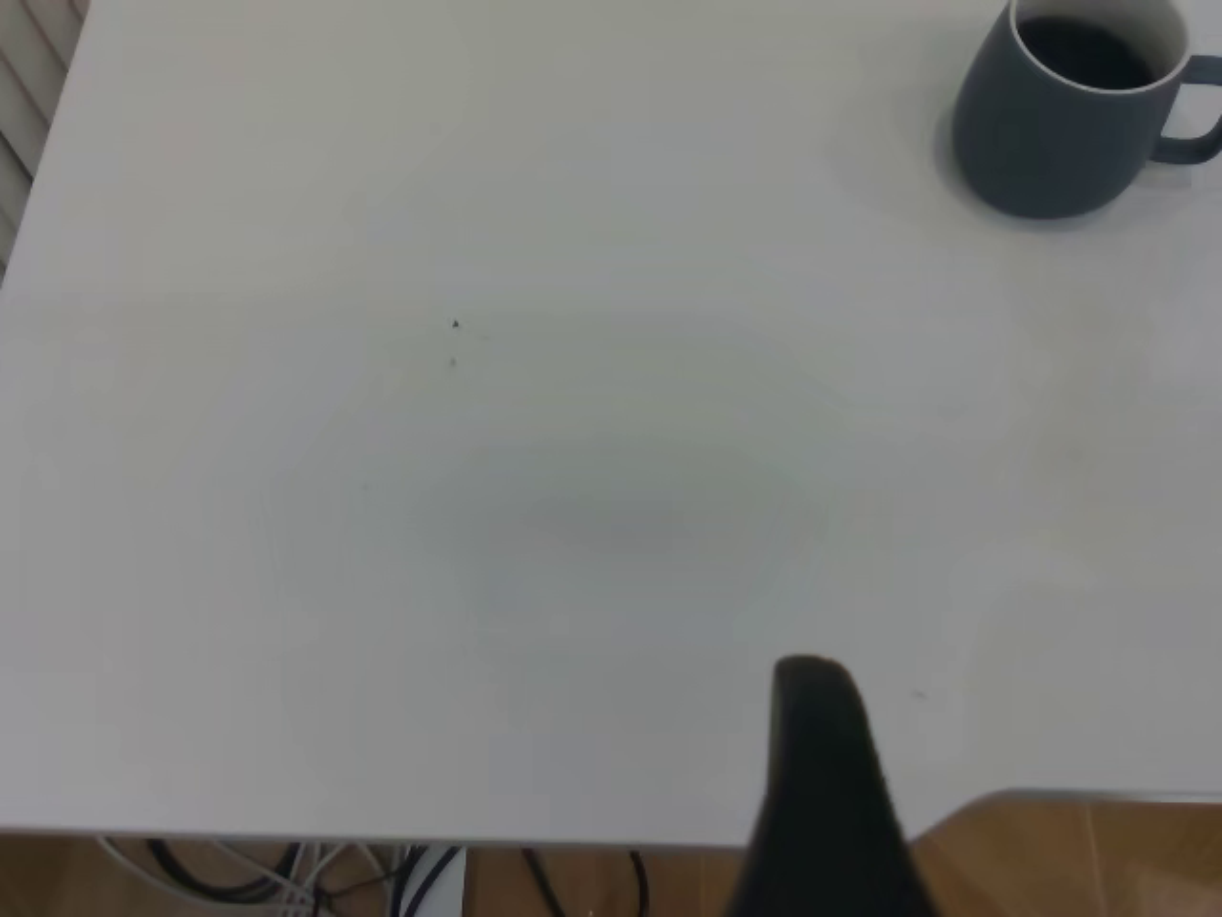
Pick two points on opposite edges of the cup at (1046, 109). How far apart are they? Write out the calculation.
Physical size ≈ 9.6 cm
Edge pixels: (953, 109), (1171, 109)
Size in the image = 1171 - 953 = 218 px
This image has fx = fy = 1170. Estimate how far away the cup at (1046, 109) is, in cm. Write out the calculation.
Depth = focal length * physical size / size in the image = 1170 * 9.6 / 218 = 51.5 cm
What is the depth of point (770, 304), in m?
0.536
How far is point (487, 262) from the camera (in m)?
0.547
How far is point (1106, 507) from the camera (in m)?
0.490
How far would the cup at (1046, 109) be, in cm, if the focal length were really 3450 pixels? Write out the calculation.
Depth = focal length * physical size / size in the image = 3450 * 9.6 / 218 = 151.9 cm
